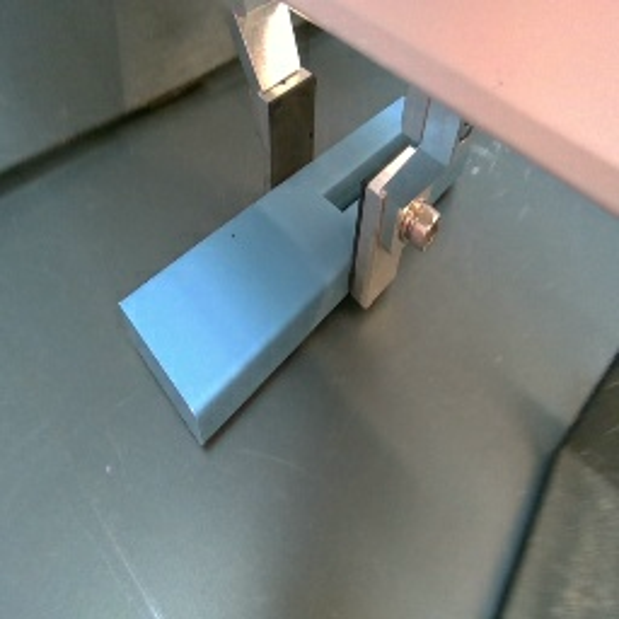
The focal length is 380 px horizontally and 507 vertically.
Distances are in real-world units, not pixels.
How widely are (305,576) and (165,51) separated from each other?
19.2 centimetres

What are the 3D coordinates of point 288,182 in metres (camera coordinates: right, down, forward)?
(-0.005, -0.039, 0.153)

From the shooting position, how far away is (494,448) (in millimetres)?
118

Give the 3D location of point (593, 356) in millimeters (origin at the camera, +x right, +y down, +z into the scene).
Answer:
(108, 12, 138)

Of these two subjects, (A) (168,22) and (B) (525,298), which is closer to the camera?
(B) (525,298)

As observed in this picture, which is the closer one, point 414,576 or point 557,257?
point 414,576

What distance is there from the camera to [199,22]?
203mm

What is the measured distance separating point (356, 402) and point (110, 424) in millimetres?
76

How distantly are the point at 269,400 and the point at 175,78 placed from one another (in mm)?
146

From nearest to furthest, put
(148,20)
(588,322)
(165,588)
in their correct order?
(165,588) < (588,322) < (148,20)

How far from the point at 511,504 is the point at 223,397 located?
3.44 inches

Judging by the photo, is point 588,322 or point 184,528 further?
point 588,322

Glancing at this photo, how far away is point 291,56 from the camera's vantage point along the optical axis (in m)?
0.138

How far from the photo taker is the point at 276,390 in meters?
0.123

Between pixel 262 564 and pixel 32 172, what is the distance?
15.9 centimetres

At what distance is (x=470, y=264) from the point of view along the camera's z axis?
158mm

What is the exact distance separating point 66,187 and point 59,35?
51 mm

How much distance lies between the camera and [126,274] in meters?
0.143

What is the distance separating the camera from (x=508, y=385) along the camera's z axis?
0.426ft

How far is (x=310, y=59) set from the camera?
239 millimetres

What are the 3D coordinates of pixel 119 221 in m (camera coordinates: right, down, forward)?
(-0.076, -0.028, 0.157)

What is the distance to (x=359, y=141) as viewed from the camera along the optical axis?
0.174 meters

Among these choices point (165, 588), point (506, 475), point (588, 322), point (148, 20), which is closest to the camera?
point (165, 588)
